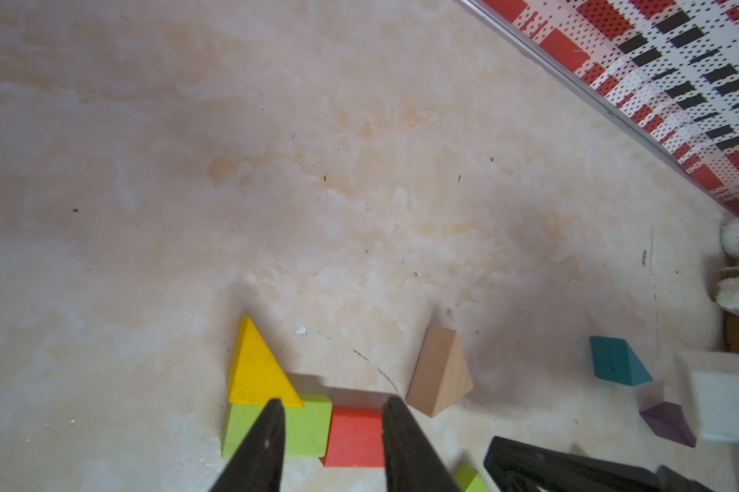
**Work out how much the end effector should move sideways and vertically to point at the red block at (355, 443). Use cm. A rough figure will do. Spell it out.**
one centimetre right, ten centimetres down

**The tan triangular block at (441, 383) sits on which side of the fingers, left or right?**
right

**Is the pointing axis of your fingers within 3 centimetres of the yellow triangle at (258, 381)?**
no

**Euclidean distance, fingertips → the teal block at (618, 366)? Use cm. A rough figure will do. Spell it out.**
thirty-four centimetres

